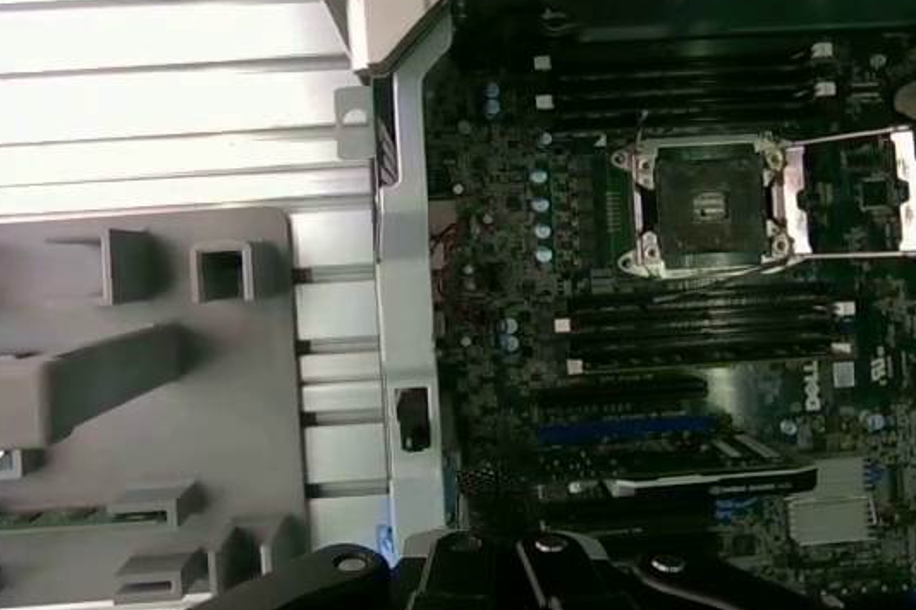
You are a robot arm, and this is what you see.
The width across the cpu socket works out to 0.084 m.
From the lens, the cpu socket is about 0.362 m away.
